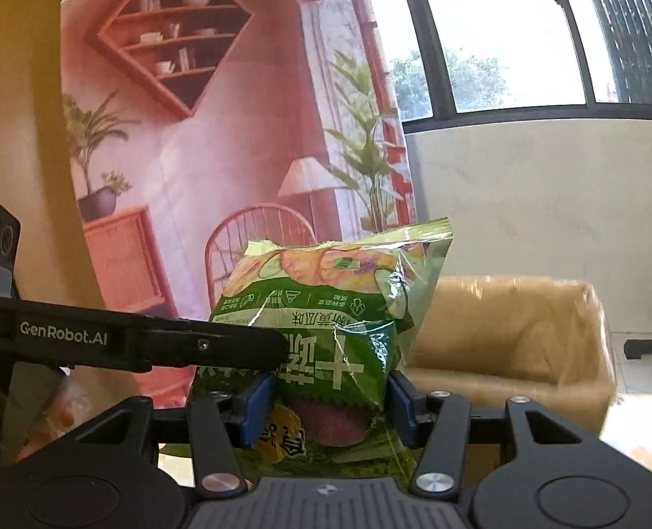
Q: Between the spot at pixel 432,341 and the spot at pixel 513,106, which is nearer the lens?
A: The spot at pixel 432,341 is closer to the camera.
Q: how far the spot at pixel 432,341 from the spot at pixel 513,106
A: Best guess: 158 cm.
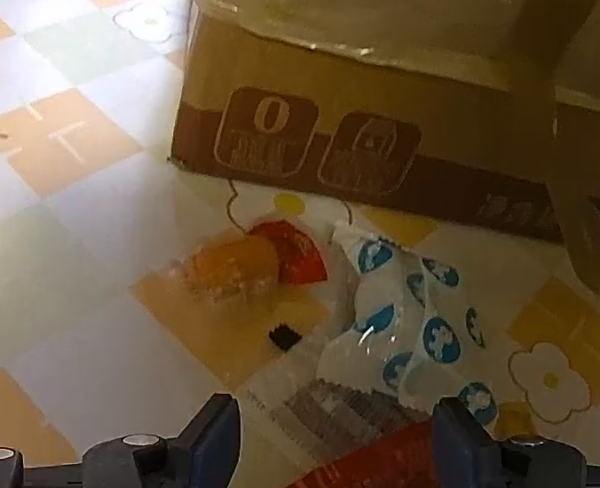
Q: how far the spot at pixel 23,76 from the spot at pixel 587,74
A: Best guess: 25 cm.
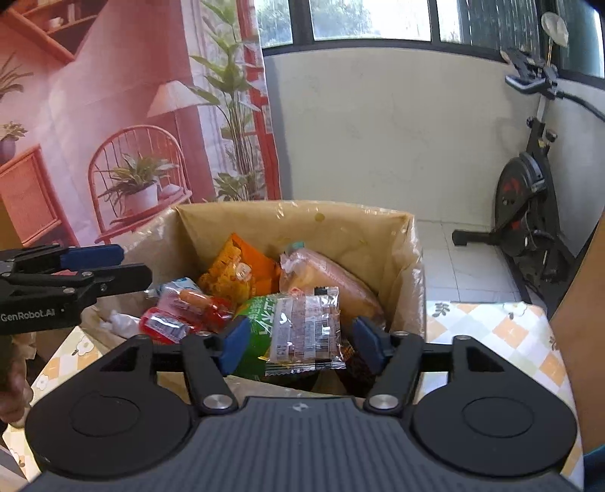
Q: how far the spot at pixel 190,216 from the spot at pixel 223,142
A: Best guess: 96 cm.
